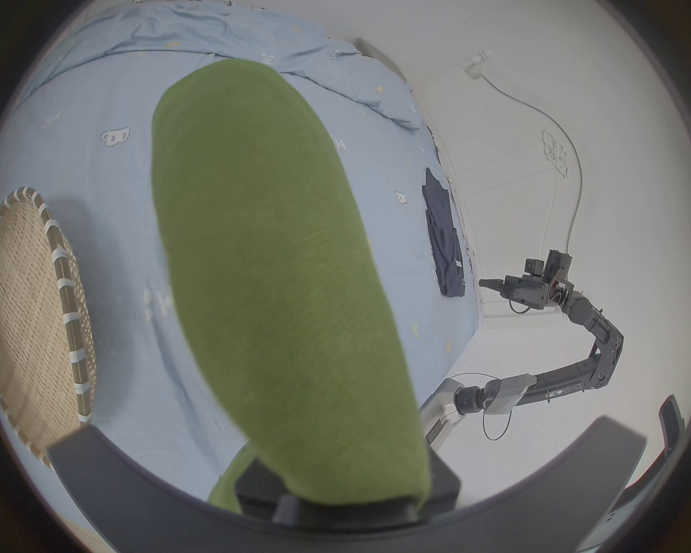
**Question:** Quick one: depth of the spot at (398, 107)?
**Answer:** It's 21 in away.

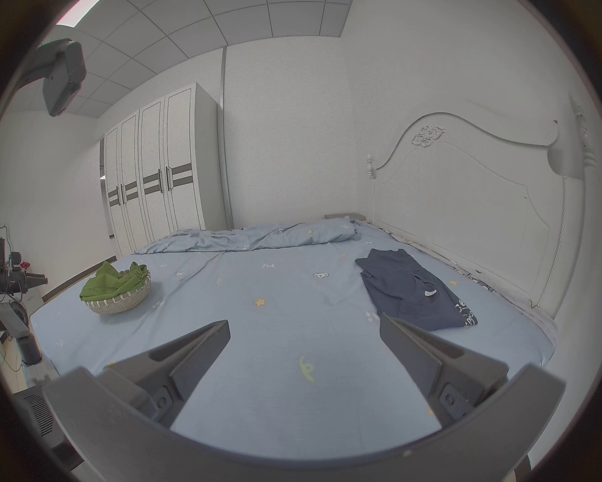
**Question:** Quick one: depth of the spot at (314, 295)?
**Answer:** It's 18 in away.

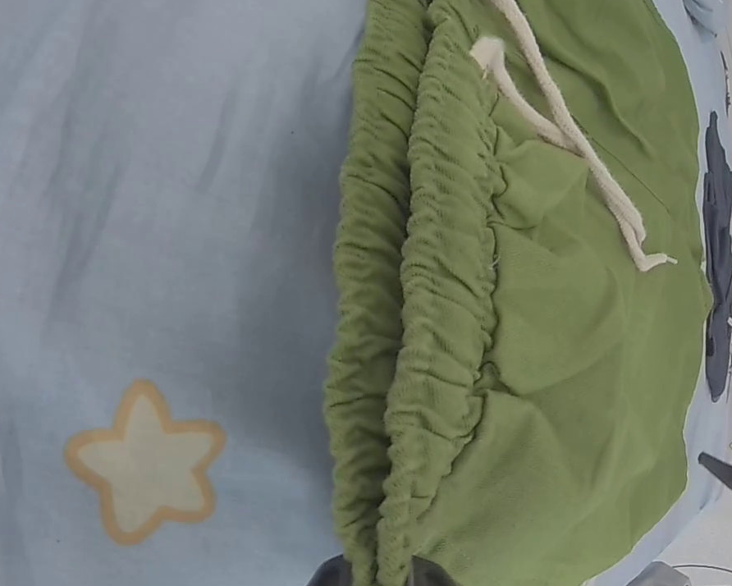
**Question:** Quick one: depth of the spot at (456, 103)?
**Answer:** It's 4 in away.

